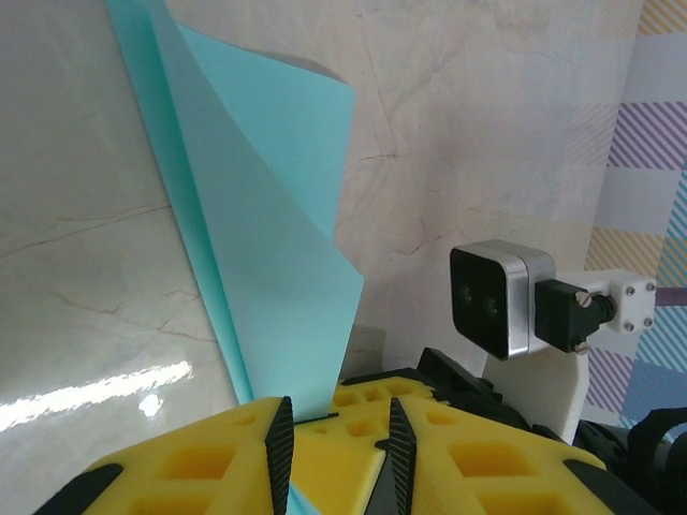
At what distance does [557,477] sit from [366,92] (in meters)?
0.147

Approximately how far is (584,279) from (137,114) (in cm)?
15.8

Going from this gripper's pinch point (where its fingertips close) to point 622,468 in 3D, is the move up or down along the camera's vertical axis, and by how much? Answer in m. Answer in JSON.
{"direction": "down", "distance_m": 0.056}

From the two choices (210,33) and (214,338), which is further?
(214,338)

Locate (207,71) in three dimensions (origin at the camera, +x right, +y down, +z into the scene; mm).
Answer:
(-36, -52, 115)

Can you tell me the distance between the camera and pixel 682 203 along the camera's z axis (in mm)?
542

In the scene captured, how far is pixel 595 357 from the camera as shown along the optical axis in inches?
24.27

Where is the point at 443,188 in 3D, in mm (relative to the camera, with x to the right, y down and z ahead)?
(58, -38, 229)

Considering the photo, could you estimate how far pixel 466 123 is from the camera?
234 mm

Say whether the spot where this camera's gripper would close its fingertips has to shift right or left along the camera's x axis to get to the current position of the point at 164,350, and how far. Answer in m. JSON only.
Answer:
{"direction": "left", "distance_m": 0.052}

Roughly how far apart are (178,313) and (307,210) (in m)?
0.058

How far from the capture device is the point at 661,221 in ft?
1.823

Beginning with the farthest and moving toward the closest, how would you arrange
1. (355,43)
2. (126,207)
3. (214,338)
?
(355,43), (214,338), (126,207)

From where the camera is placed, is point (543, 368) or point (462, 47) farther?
point (462, 47)

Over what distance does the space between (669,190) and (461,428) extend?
0.643m

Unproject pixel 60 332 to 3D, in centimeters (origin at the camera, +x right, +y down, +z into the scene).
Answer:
(-6.7, 1.8, 10.1)

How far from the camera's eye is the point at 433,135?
8.30 inches

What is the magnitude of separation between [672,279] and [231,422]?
666mm

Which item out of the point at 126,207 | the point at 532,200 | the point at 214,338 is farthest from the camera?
the point at 532,200

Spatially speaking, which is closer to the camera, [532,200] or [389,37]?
[389,37]

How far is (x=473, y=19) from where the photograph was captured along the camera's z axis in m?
0.217

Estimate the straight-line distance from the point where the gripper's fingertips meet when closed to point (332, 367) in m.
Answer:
0.063

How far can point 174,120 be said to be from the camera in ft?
0.366

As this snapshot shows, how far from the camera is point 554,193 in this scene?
0.390 meters

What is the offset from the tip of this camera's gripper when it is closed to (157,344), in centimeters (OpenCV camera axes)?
(-5.3, -1.0, 2.9)

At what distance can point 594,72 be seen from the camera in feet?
1.338

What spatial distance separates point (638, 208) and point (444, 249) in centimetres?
48.0
